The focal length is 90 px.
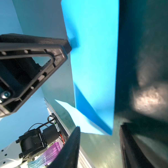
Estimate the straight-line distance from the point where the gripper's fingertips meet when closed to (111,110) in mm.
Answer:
25

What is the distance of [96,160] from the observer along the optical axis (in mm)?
196

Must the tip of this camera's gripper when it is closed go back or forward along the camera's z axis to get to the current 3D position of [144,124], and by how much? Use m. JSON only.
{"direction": "back", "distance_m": 0.028}

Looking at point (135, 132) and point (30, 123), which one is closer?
point (135, 132)

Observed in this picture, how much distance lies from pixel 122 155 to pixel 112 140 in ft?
0.101

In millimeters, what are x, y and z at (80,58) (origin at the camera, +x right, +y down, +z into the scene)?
(-4, -28, 107)

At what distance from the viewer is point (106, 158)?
149mm

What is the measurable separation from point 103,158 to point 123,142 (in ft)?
0.334

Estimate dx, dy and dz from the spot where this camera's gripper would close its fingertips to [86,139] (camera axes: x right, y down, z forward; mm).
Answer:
(-7, 62, 108)

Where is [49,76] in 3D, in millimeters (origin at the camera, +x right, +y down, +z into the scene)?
(-36, -8, 106)

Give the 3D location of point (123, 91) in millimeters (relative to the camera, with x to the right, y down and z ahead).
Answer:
(33, 6, 76)

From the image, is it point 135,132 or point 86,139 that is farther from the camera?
point 86,139

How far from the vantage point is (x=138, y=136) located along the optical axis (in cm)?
7.8

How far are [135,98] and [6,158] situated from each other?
1.402 ft

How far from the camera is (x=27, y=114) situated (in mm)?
684

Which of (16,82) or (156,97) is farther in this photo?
(16,82)

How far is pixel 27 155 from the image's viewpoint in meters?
0.359

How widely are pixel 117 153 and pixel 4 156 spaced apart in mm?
377

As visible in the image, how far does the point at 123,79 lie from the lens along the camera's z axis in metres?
0.072

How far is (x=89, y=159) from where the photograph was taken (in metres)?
0.231

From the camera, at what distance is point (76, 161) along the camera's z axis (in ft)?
0.296

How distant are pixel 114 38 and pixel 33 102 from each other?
722mm

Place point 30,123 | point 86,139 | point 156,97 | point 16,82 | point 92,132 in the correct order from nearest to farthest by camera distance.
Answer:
point 156,97 < point 16,82 < point 92,132 < point 86,139 < point 30,123

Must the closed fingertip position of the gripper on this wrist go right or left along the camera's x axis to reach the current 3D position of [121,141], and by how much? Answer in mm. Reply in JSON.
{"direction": "right", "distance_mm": 23}

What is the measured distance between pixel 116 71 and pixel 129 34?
1.08 inches

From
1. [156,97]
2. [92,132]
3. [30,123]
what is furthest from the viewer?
[30,123]

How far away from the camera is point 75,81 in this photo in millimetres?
128
